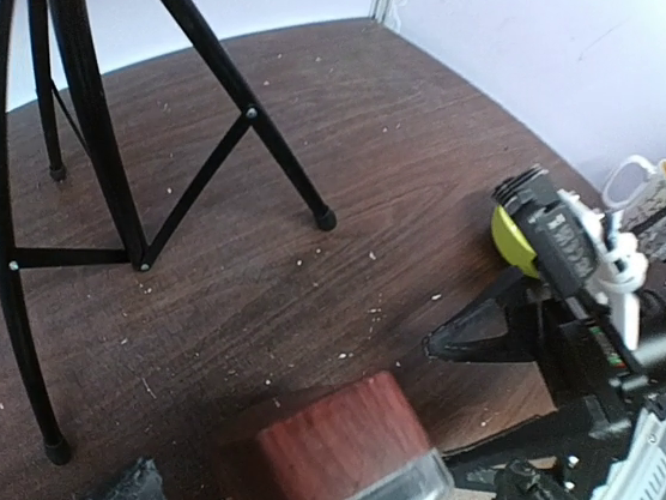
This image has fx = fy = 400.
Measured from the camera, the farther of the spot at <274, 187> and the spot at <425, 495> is the spot at <274, 187>.
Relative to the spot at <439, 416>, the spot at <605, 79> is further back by 20.1 cm.
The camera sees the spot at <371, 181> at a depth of 42.3 cm.
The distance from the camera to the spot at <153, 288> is 31.0 cm.
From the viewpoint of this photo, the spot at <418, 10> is 71.0 cm away.
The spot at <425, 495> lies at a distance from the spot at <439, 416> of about 22.6 cm.
